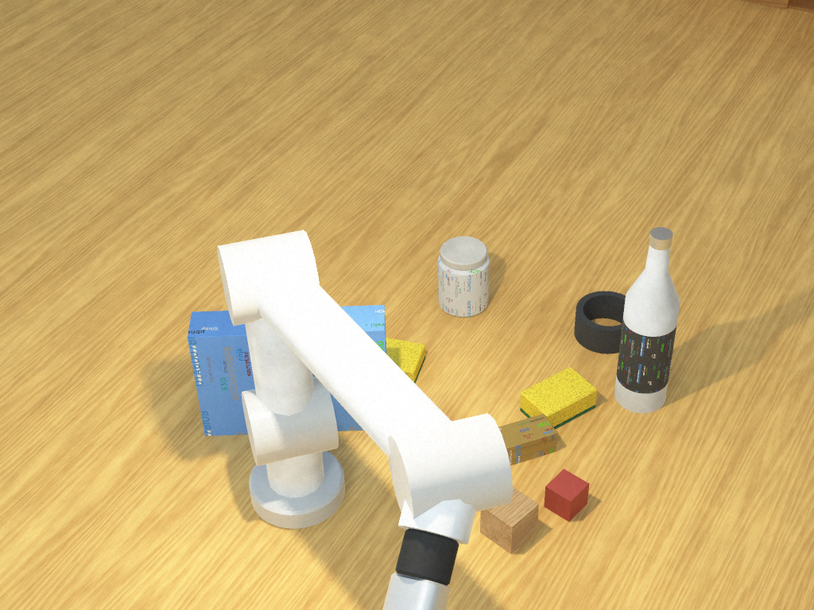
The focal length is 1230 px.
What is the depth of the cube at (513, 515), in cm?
167.5
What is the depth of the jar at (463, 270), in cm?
199.3
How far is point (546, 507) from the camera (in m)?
1.68
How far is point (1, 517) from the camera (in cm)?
169.6
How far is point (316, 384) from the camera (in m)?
1.61
